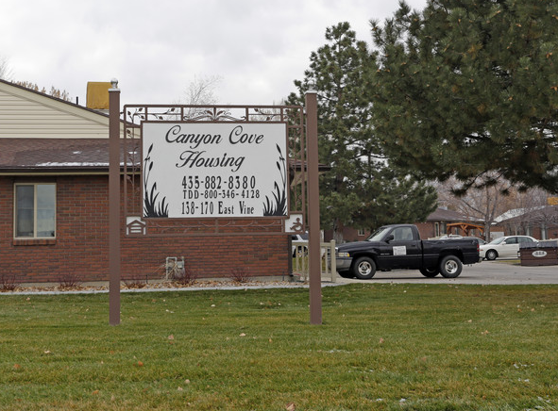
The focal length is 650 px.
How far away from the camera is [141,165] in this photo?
30.5 ft

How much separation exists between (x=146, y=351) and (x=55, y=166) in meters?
10.5

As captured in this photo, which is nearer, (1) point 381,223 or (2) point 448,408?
(2) point 448,408

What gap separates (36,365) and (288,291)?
903 cm

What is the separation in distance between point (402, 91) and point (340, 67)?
2173 cm

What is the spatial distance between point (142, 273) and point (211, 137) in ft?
27.6

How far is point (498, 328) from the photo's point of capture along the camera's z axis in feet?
28.0

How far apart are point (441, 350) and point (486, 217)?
47.6 metres

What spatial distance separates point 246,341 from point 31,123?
14550 millimetres

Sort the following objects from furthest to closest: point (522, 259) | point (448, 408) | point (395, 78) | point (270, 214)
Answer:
point (522, 259) > point (395, 78) > point (270, 214) > point (448, 408)

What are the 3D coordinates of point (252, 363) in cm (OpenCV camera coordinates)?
(-25, 149, 615)

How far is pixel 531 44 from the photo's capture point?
1074cm

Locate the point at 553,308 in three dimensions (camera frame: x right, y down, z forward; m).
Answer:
(4.62, 1.74, 10.94)

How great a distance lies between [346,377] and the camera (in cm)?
553

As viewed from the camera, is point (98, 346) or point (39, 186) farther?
point (39, 186)

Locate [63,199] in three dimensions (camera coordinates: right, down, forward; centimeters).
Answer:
(-556, -16, 1677)

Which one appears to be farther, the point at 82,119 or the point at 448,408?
the point at 82,119

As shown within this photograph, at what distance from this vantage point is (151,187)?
9.32m

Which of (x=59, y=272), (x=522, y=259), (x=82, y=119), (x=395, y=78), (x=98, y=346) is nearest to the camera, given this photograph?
(x=98, y=346)

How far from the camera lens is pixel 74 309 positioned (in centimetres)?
1177

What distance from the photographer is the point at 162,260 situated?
1707cm

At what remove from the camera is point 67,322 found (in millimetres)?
9602

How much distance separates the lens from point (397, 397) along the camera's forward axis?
4890mm
